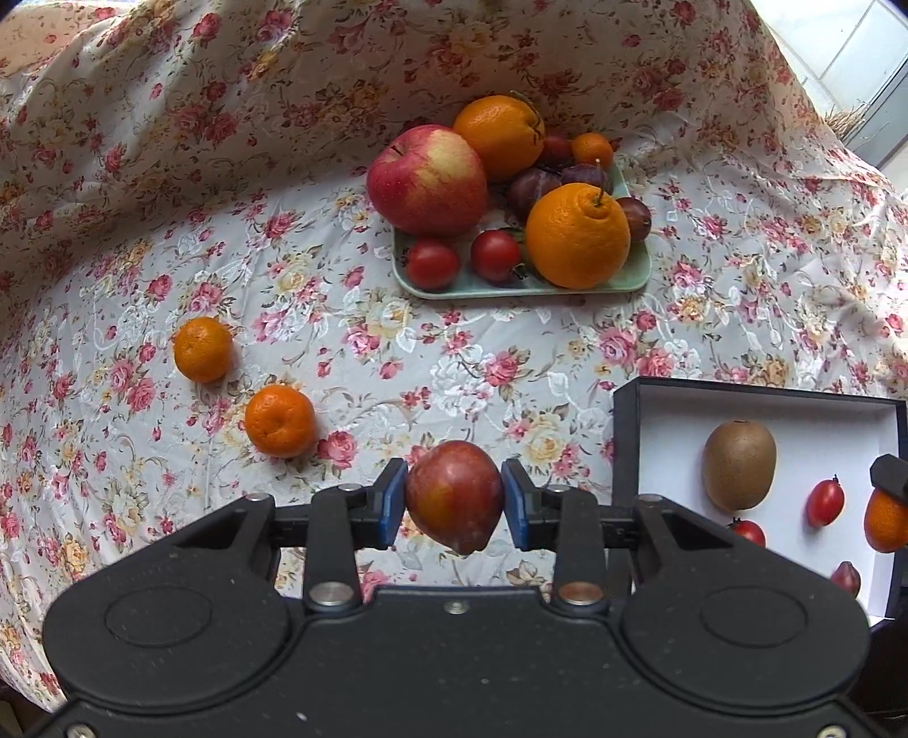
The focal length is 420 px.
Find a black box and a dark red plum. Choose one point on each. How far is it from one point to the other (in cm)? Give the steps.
Black box: pixel (624, 432), depth ≈ 23.5 cm
Dark red plum: pixel (454, 494), depth ≈ 12.3 cm
Gap across the image ≈ 9.9 cm
Depth gap = 23.5 − 12.3 = 11.2 cm
Total distance = √(gap across the image² + depth gap²) = √(9.9² + 11.2²) = 14.9 cm
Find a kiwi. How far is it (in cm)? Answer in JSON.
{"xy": [738, 465], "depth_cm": 21.1}
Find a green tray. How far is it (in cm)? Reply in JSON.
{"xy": [521, 286], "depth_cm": 28.4}
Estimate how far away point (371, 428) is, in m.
0.253
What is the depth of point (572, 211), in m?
0.230
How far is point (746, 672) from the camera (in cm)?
3.6
